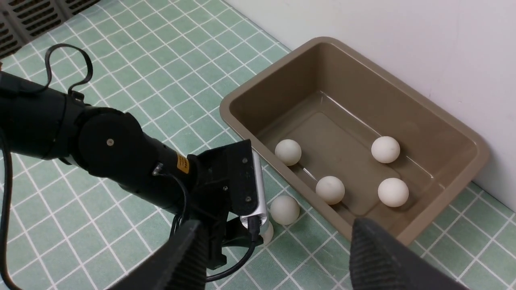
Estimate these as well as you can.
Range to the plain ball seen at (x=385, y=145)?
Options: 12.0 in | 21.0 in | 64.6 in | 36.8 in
21.0 in
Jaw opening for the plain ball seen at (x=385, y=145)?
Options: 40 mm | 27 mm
40 mm
